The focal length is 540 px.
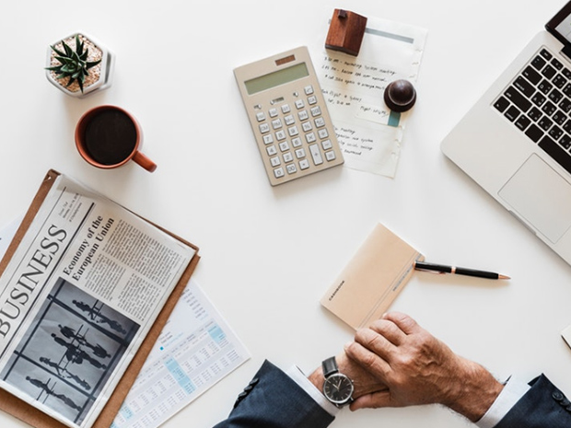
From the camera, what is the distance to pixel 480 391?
931 millimetres

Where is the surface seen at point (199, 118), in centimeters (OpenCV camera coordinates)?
(-15, -17, 94)

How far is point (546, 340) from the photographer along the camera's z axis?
968 mm

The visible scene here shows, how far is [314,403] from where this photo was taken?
3.02 feet

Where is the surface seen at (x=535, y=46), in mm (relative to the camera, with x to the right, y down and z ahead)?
(418, -280, 902)

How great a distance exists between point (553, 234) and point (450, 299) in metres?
0.21

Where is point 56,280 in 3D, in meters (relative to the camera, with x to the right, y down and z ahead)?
(-0.40, 0.12, 0.94)

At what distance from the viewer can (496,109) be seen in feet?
3.00

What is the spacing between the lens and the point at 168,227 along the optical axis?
952 millimetres

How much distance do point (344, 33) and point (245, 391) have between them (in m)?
0.64

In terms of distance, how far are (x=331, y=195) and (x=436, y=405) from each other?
0.42 m

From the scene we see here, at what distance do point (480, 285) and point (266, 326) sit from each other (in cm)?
39

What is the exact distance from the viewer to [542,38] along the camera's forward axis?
898 mm

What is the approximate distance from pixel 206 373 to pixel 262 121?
46cm

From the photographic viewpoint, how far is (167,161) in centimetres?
94

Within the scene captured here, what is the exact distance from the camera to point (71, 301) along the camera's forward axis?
37.4 inches

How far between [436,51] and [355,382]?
598 mm

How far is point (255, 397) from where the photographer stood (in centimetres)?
93
